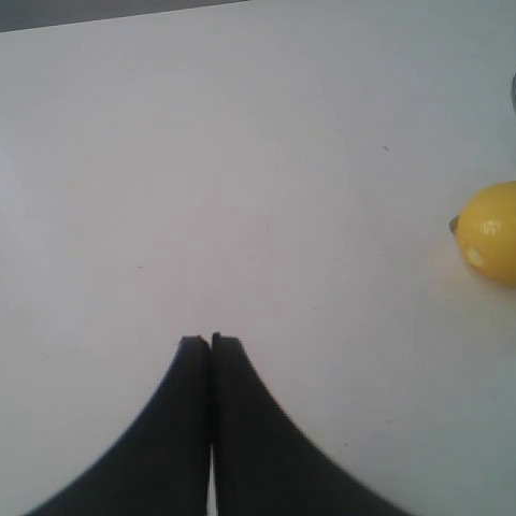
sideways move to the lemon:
Right 14.4 centimetres
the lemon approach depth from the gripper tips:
14.6 centimetres
